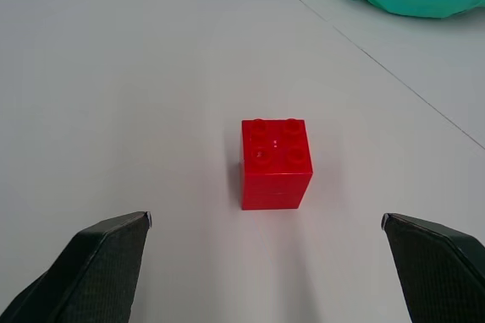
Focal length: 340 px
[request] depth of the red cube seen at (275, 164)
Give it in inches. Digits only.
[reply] 5.7
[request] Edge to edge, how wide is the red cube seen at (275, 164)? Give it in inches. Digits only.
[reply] 1.2
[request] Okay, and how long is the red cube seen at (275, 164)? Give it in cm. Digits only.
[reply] 4.4
